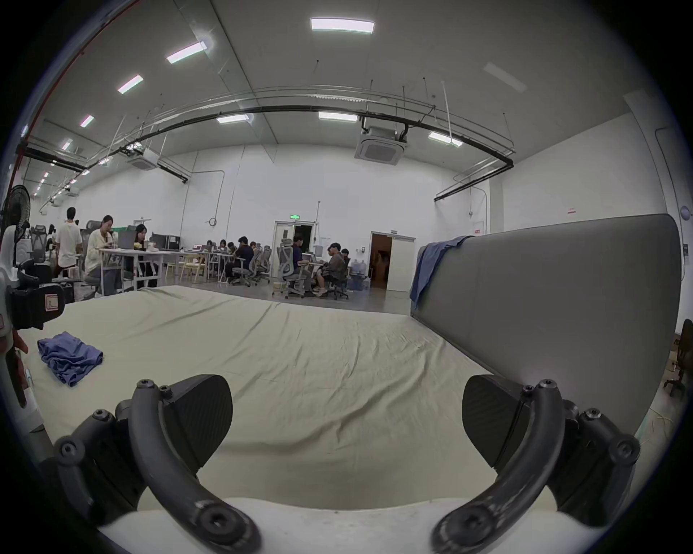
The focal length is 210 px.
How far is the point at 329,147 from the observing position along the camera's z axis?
7.00 meters

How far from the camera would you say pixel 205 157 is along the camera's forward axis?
6.63m

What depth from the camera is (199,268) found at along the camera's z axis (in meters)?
4.15

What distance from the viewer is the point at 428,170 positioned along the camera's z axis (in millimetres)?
7265

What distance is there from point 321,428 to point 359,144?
4.56 metres

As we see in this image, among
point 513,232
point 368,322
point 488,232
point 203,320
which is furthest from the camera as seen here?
point 488,232

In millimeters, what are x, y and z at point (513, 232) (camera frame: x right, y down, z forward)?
(576, -156, 544)

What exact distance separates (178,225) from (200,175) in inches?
93.82

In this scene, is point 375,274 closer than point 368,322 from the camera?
No

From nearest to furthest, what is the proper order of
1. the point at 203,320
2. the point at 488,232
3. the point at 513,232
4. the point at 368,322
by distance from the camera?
1. the point at 513,232
2. the point at 203,320
3. the point at 368,322
4. the point at 488,232

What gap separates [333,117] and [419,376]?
686.5 centimetres

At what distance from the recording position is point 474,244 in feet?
2.50

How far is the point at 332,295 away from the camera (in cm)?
483.3

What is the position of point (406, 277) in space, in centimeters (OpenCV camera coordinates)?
(229.9, 0.0, 754.8)

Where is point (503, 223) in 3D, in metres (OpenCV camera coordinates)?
(6.042, -2.077, 6.190)

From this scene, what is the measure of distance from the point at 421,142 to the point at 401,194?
84.42 inches

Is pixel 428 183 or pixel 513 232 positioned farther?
pixel 428 183

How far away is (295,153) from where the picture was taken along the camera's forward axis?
22.760 feet

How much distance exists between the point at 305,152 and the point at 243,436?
8.56 meters

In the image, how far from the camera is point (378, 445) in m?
0.29

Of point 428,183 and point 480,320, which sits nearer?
point 480,320

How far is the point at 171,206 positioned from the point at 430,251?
10.47m

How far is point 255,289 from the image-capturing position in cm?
459.2
